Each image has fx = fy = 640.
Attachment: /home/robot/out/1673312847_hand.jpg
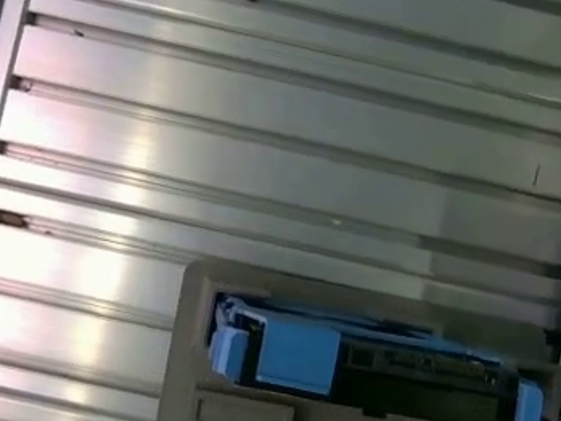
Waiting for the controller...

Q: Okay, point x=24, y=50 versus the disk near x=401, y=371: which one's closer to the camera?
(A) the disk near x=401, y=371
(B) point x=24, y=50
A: (A) the disk near x=401, y=371
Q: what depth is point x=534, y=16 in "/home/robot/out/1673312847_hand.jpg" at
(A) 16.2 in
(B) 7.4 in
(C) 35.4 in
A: (A) 16.2 in
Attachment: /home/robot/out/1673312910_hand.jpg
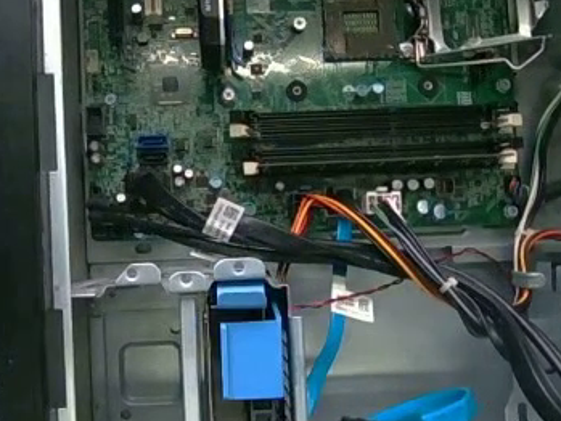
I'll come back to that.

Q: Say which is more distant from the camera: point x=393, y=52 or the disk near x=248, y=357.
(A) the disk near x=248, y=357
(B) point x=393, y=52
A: (B) point x=393, y=52
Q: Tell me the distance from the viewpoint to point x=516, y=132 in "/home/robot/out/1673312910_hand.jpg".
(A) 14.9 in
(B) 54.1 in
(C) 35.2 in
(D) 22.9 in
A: (A) 14.9 in
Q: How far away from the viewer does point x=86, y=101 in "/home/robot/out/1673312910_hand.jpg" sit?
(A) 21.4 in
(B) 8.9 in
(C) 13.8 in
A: (C) 13.8 in
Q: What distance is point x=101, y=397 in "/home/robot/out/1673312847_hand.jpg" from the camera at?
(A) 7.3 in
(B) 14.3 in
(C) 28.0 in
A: (B) 14.3 in
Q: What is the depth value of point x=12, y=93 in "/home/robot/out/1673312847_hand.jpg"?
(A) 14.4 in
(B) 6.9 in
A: (A) 14.4 in
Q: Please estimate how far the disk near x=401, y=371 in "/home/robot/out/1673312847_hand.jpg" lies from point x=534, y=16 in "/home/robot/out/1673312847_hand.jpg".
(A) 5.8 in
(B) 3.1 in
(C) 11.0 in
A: (C) 11.0 in
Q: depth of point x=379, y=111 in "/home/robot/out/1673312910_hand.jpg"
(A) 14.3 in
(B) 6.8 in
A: (A) 14.3 in
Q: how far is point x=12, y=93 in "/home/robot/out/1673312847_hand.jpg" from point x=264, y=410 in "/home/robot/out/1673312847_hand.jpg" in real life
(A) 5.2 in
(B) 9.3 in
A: (B) 9.3 in
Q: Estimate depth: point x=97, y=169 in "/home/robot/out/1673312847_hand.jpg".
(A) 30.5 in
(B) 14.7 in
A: (B) 14.7 in
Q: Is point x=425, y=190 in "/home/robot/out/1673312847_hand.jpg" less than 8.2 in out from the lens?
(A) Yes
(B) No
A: (B) No
